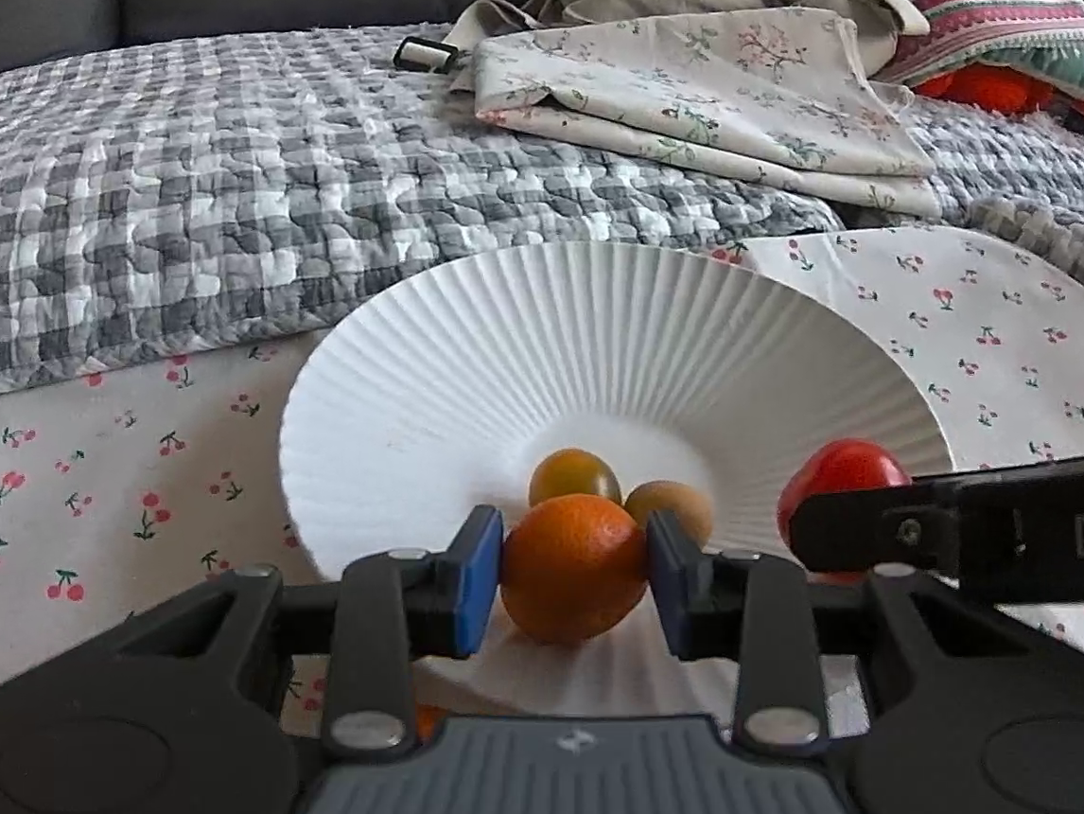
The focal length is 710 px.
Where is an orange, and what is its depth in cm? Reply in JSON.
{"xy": [575, 559], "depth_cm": 14.1}
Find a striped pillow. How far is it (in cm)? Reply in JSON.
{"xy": [996, 5], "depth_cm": 50.7}
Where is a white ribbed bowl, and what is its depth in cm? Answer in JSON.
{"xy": [686, 367], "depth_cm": 27.6}
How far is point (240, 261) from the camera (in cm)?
28.2
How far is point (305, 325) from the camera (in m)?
0.289
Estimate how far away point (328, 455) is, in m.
0.199
